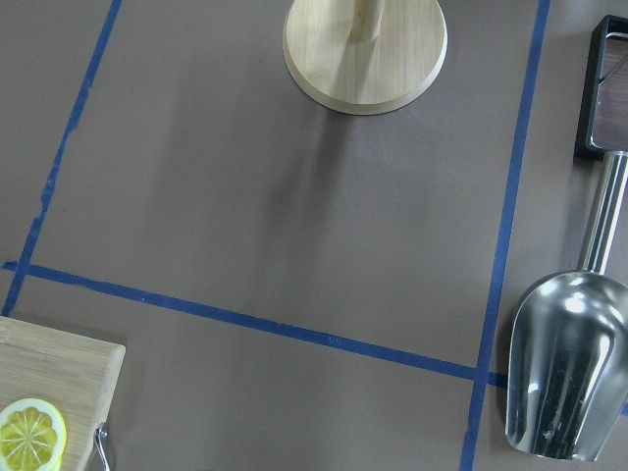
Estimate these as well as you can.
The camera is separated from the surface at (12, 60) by 17 inches.
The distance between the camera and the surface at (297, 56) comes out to 16 inches.
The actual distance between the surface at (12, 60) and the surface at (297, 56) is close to 11 inches.
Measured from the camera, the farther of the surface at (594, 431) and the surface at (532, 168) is the surface at (532, 168).
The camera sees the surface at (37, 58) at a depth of 17 inches.
